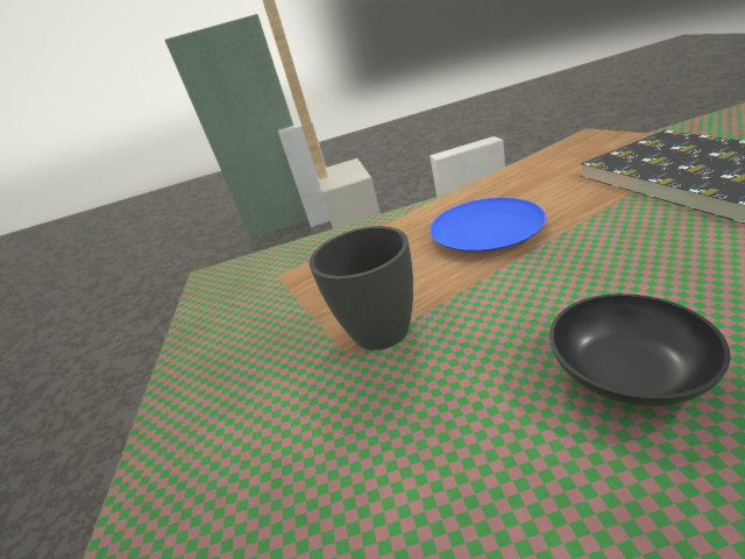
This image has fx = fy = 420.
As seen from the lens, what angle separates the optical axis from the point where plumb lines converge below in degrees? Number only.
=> 59
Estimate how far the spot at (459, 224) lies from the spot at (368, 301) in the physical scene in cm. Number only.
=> 28
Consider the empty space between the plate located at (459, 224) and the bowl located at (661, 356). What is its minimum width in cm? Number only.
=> 14
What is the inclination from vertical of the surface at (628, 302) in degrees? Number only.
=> 20
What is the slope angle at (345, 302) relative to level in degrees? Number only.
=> 85
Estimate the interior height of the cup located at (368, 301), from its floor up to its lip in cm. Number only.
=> 9
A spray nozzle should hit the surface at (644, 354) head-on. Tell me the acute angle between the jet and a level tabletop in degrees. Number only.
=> 90
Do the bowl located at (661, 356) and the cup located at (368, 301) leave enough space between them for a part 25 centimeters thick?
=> no
